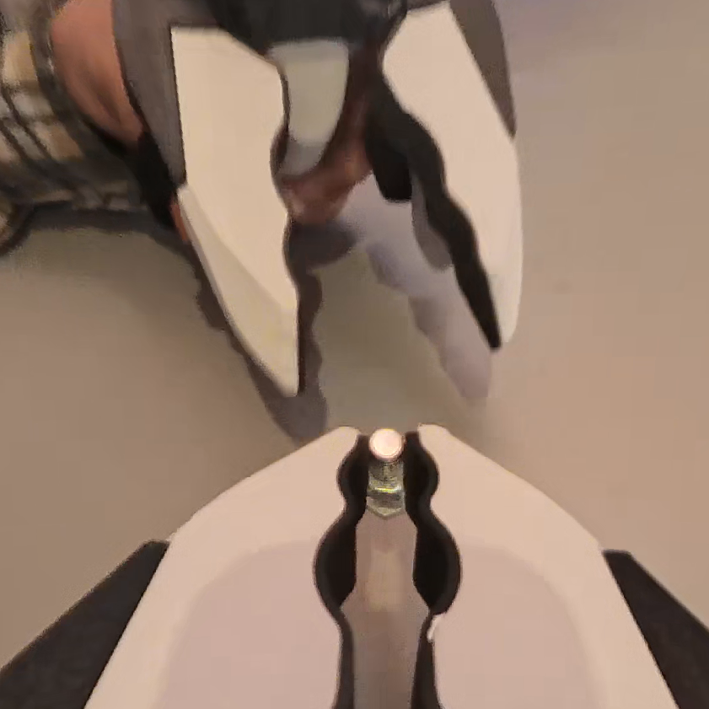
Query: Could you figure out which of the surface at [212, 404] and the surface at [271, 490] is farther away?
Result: the surface at [212, 404]
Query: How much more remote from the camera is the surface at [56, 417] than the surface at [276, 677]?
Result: 19.1 centimeters
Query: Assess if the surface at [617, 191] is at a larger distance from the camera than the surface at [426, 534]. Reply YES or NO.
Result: YES
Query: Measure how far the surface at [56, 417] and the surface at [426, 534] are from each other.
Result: 20.3 centimeters
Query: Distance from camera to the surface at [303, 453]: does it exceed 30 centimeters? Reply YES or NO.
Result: NO
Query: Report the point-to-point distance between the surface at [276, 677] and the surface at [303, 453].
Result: 4.8 centimeters
